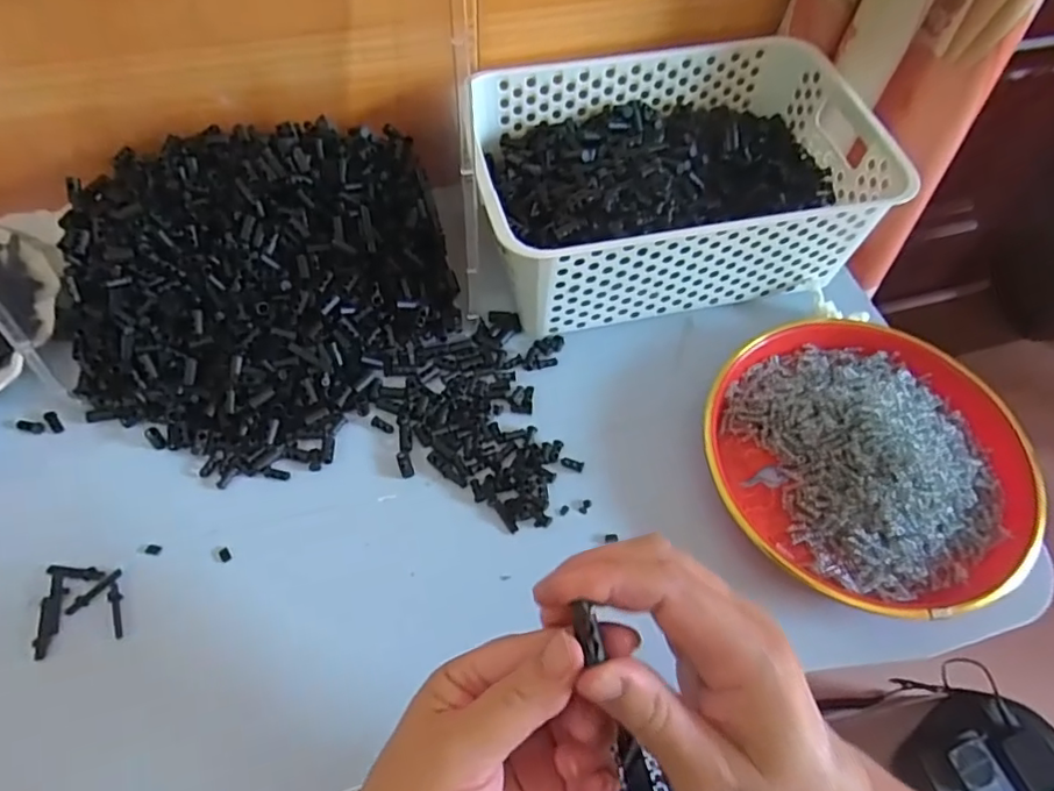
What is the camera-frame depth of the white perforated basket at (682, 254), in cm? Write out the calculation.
Edge pixels: (486, 216), (895, 140)
Actual span parallel to the image plane ≈ 34.2 cm
Span in pixels = sqrt((895 - 486)^2 + (216 - 140)^2) = 416 px
Focal length ≈ 650 px
Distance = focal length * actual span / span in pixels = 650 * 34.2 / 416 = 53.4 cm
